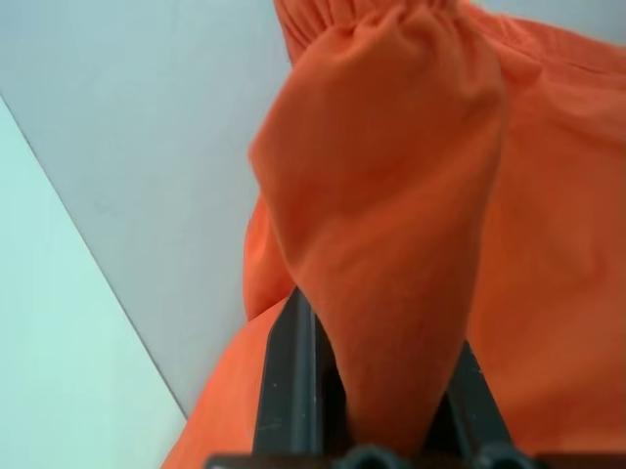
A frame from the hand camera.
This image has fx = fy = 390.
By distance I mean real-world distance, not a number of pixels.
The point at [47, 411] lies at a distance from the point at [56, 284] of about 11.4cm.
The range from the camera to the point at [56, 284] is 36.3cm.
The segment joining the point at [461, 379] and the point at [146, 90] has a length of 37.1cm.
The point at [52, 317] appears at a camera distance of 35.5cm.
